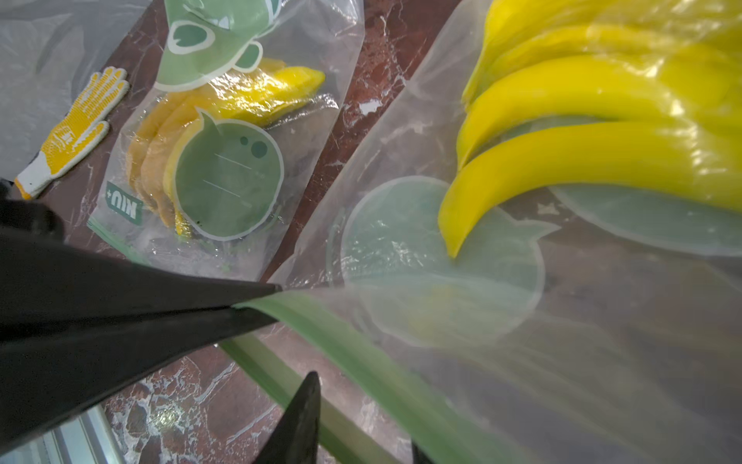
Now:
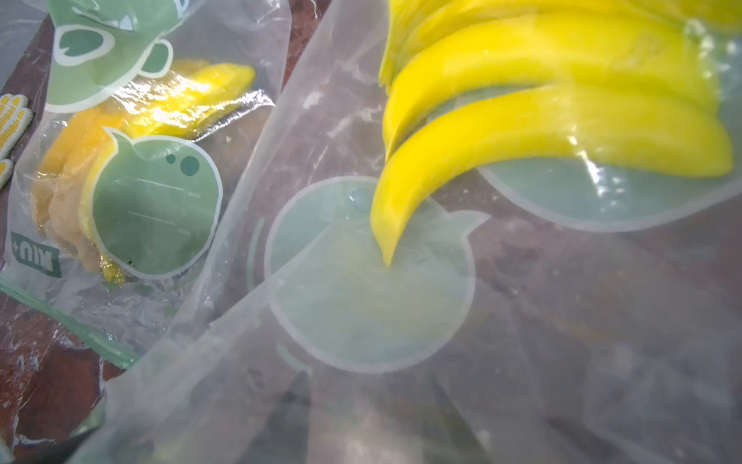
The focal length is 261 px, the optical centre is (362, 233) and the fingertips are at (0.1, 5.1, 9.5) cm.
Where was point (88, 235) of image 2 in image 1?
[169, 194]
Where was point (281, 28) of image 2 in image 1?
[354, 42]
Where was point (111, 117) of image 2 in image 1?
[203, 99]
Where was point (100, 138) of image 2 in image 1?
[191, 115]
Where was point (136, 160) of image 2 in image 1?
[217, 138]
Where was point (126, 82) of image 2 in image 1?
[221, 73]
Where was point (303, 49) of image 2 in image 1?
[369, 61]
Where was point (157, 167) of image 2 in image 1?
[232, 146]
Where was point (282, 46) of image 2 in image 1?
[352, 57]
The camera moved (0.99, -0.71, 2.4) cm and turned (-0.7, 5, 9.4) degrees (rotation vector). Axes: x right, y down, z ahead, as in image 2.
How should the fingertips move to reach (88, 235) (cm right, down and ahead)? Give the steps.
Same point in image 1: (169, 194)
Lens distortion: small
With the camera's turn undone = (169, 194) rotated by (0.7, -5, -9.4) degrees = (127, 224)
Shift in x = 127 - 88 = 39 px
Pixels from centre = 127 - 362 = -235 px
Depth = (focal length * move right - pixels from centre * move ahead) / shift = (261 * 0.99 - (-235) * 2.4) / 39 = (258.39 - (-564)) / 39 = 822.39 / 39 = 21.1 cm
Right of the camera = (x - centre x) * depth / focal length = (88 - 362) * 21.1 / 261 = -22.2 cm
Down from the camera = (y - centre y) * depth / focal length = (235 - 233) * 21.1 / 261 = 0.2 cm
Offset = (right, down, depth) - fingertips = (-22.2, 0.2, 21.1) - (0.1, 5.1, 9.5) = (-22.3, -4.9, 11.6) cm
Would the fingertips close on that exact spot? no
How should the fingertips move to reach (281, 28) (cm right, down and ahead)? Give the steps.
Same point in image 1: (354, 42)
Lens distortion: small, but non-square pixels can throw off triangulation
Depth: about 20.0 cm
Right of the camera: about -6.2 cm
Down from the camera: about -14.7 cm
Offset = (right, down, depth) - fingertips = (-6.2, -14.7, 20.0) - (0.1, 5.1, 9.5) = (-6.3, -19.8, 10.5) cm
Would the fingertips close on that exact spot? no
